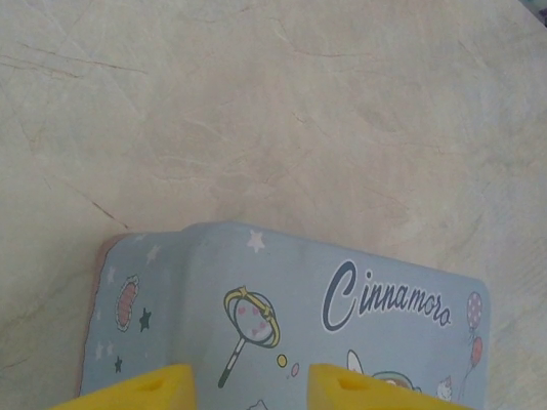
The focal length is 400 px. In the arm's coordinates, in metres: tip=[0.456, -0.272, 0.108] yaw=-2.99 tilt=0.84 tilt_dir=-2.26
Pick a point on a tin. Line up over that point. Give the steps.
Tin: at (180, 293)
Spot straight below the gripper: (228, 377)
Gap right in the picture ≈ -0.011 m
Gap up in the picture ≈ 0.021 m
Picture right, in the arm's axes = (cos(yaw), sin(yaw)) = (cos(-2.99), sin(-2.99)) = (-0.989, -0.151)
Picture up, in the arm's axes = (-sin(yaw), cos(yaw)) = (0.151, -0.989)
Move = gap right × picture right + gap up × picture up = -0.011 × (-0.989, -0.151) + 0.021 × (0.151, -0.989) = (0.014, -0.019) m
Goal = tip + move = (0.456, -0.272) + (0.014, -0.019) = (0.470, -0.291) m
Length of the move = √(0.014² + (-0.019)²) = 0.024 m
Lined up before moving (within 0.02 m)? 0.024 ≥ 0.02, so no
